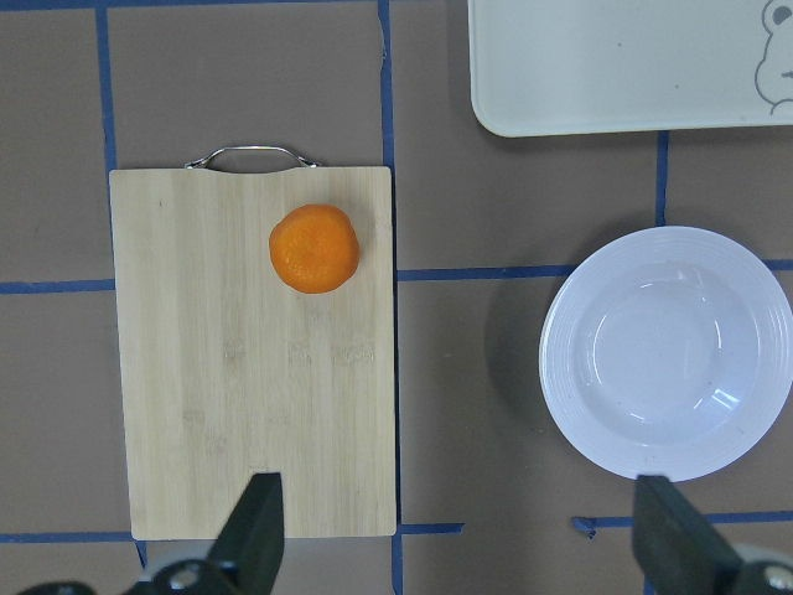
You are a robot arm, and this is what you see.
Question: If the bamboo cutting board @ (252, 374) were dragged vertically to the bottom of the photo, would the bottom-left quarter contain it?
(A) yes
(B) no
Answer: A

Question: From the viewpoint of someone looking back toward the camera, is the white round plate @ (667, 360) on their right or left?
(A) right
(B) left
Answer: B

